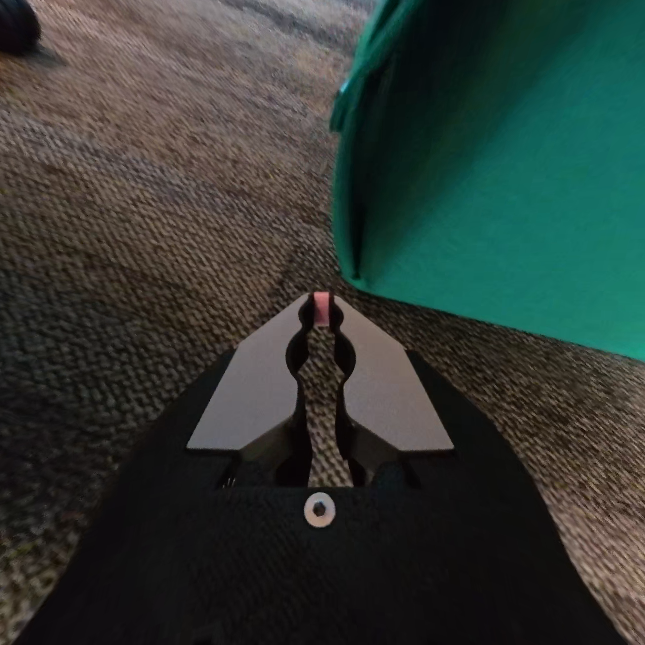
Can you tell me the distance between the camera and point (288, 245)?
0.942 feet

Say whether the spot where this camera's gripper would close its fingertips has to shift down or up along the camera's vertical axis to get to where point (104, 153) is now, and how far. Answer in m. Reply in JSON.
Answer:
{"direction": "up", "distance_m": 0.170}

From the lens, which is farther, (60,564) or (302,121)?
(302,121)

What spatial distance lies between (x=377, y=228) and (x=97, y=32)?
0.55 meters

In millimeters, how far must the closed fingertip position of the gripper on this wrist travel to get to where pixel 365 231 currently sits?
118

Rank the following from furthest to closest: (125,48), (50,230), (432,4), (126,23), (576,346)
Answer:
(126,23) → (125,48) → (576,346) → (50,230) → (432,4)

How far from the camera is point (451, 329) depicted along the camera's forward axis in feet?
0.91

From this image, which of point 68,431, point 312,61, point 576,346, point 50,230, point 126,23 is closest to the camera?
point 68,431

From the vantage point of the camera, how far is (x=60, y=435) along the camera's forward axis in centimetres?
17.0

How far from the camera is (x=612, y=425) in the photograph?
0.26m

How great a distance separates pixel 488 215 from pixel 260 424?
17.7cm

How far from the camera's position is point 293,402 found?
0.08 metres

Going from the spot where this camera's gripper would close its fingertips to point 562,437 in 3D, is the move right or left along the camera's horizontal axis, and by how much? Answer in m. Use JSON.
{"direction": "right", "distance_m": 0.218}

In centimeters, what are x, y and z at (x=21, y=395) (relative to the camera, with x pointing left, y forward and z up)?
(19.5, 17.5, -4.8)

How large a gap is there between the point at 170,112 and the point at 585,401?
22.99 inches

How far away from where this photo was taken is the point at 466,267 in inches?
8.19

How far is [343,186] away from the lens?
21.8 centimetres

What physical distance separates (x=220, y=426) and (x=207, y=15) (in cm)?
78.5

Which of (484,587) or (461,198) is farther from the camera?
(461,198)

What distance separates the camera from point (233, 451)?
0.210ft

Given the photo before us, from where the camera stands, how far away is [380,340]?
3.97 inches

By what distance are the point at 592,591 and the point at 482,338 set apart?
196 millimetres

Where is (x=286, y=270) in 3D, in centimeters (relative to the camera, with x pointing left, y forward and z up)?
(3.7, 27.3, 5.2)

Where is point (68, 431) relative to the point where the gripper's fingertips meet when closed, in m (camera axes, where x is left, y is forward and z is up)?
(0.161, 0.019, -0.083)

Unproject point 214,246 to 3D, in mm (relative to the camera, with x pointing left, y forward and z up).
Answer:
(106, 266, 75)

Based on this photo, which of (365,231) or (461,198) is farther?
(365,231)

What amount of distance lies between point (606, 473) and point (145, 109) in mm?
633
